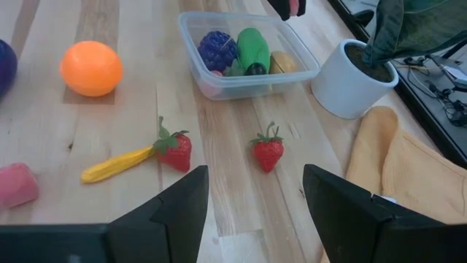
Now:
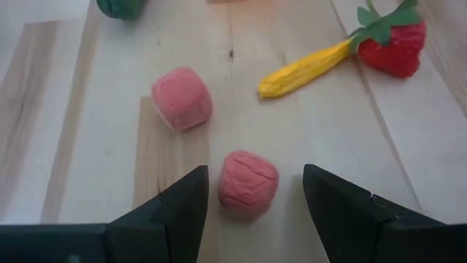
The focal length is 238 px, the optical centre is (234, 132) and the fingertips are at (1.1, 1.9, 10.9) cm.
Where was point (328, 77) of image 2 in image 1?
[137, 168]
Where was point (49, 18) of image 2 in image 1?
out of view
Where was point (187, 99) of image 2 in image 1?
[14, 187]
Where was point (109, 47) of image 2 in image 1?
out of view
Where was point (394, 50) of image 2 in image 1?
[176, 155]
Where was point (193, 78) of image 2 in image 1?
[23, 172]
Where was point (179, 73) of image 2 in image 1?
[12, 168]
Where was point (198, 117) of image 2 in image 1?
[23, 198]
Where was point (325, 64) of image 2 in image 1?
[133, 161]
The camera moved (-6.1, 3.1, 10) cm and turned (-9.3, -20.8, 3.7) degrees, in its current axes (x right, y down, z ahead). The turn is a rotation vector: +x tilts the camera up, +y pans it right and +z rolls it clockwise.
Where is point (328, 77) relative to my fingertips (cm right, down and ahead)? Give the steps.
Same point in image 1: (137, 168)
Lens distortion: small
With the camera's turn undone = (137, 168) rotated by (9.3, 20.8, -3.7) degrees = (230, 131)
Parallax in x = 230 − 328 = -98 px
Pixels from centre = 230 − 234 = -4 px
Depth = (focal length × move right − pixels from centre × move ahead) / parallax = (238 × (-6.1) − (-4) × 10) / (-98) = (-1451.8 − (-40)) / (-98) = -1411.8 / (-98) = 14.4 cm
Right of the camera = (x − centre x) × depth / focal length = (328 − 234) × 14.4 / 238 = 5.7 cm
Down from the camera = (y − centre y) × depth / focal length = (77 − 132) × 14.4 / 238 = -3.3 cm
From the fingertips = (right, down, depth) − fingertips = (5.7, -3.3, 14.4) − (1.1, 1.9, 10.9) = (4.6, -5.2, 3.5) cm
Between the fingers? no
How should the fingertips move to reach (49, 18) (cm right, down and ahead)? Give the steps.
Same point in image 1: out of view, so can't triangulate
Depth ≈ 17.0 cm
Right of the camera ≈ -13.4 cm
Down from the camera ≈ -8.2 cm
From the fingertips = (right, down, depth) − fingertips = (-13.4, -8.2, 17.0) − (1.1, 1.9, 10.9) = (-14.5, -10.1, 6.1) cm
Between the fingers? no
